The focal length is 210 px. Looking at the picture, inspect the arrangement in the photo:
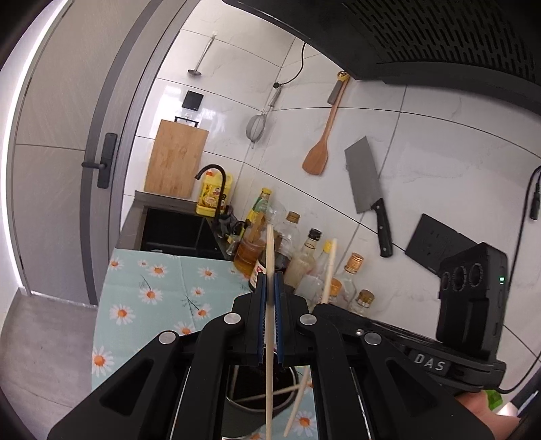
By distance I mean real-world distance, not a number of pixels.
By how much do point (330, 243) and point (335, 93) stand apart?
0.468 meters

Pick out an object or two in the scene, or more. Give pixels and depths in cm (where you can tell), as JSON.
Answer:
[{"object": "cleaver", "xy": [367, 189], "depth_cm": 44.5}, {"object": "pale chopstick", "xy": [269, 257], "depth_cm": 15.0}, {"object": "dark round utensil holder", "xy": [248, 414]}, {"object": "wooden spatula", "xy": [320, 149], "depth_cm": 60.3}, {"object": "light blue daisy tablecloth", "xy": [145, 294], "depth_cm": 42.1}]

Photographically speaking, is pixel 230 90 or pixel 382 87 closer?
pixel 382 87

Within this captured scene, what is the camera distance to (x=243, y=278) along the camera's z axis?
0.666 metres

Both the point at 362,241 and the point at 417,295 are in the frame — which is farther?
the point at 362,241

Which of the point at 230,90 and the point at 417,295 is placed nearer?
the point at 417,295

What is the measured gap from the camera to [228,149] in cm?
103.8

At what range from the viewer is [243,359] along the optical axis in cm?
6.3

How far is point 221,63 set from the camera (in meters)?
0.796

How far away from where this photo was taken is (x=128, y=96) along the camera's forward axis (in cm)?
68.0

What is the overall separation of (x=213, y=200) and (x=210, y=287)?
58.5cm

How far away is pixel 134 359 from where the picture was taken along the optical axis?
49mm

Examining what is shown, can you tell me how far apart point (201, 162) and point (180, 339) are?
3.483ft

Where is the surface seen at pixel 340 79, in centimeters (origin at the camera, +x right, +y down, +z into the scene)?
(21.9, -46.8, 52.1)

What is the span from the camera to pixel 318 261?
491 millimetres

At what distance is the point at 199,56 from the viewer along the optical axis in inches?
28.68

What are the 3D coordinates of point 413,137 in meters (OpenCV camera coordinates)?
(0.316, -0.198, 0.356)

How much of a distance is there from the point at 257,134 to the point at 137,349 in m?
0.931
